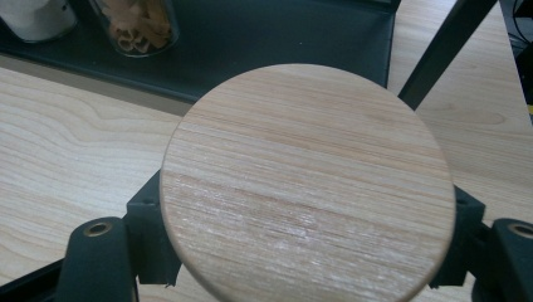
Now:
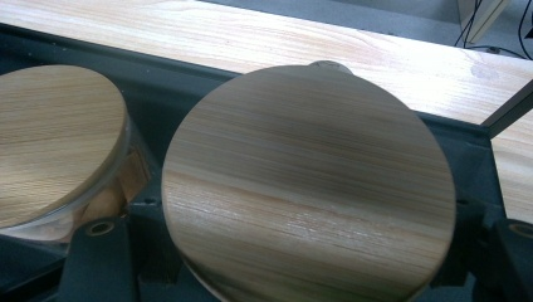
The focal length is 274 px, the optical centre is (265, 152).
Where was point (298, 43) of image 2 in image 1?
out of view
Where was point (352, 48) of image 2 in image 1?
out of view
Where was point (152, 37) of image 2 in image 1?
out of view
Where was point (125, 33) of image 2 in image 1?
out of view
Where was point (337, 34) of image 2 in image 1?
out of view
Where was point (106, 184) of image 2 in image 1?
out of view
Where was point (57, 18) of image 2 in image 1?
out of view
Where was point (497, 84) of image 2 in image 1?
out of view
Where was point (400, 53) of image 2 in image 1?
out of view
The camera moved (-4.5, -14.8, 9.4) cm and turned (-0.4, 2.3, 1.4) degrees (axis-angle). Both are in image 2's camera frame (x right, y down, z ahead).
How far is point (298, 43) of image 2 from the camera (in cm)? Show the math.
Match in image 1: out of view, so can't triangulate
Estimated depth ≈ 27.1 cm
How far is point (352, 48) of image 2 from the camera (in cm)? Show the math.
Match in image 1: out of view, so can't triangulate
Estimated depth ≈ 27.0 cm
